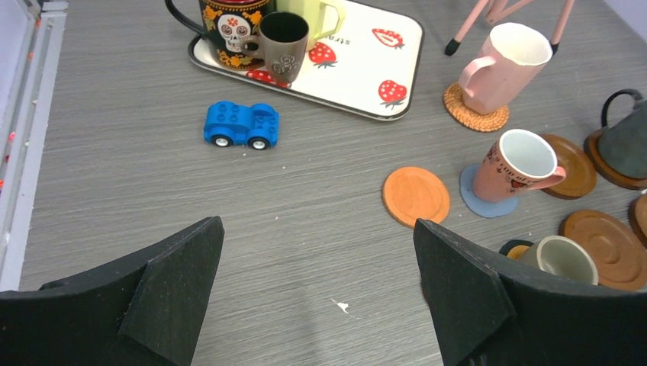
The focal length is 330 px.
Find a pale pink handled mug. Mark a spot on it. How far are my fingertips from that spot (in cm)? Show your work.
Where the fingertips would meet: pixel (316, 224), depth ≈ 14.9 cm
Pale pink handled mug: pixel (513, 169), depth ≈ 36.6 cm
Ahead = object depth - fingertip depth = 36.6 - 14.9 = 21.7 cm
Right of the fingertips ≈ 21.5 cm
Down from the fingertips ≈ -3.4 cm
Distance = sqrt(ahead^2 + right^2 + down^2) = sqrt(21.7^2 + 21.5^2 + (-3.4)^2) = 30.7 cm
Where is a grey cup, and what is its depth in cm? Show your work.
Position in the image: (277, 32)
Opposite edges: (265, 62), (303, 18)
Size in pixels = sqrt((303 - 265)^2 + (62 - 18)^2) = 58 px
Physical size ≈ 8.0 cm
Depth = focal length * physical size / size in pixels = 330 * 8.0 / 58 = 45.5 cm
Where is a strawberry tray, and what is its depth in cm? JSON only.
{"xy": [362, 85], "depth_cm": 52.4}
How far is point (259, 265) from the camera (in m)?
0.37
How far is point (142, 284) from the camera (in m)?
0.08
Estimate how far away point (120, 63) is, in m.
0.49
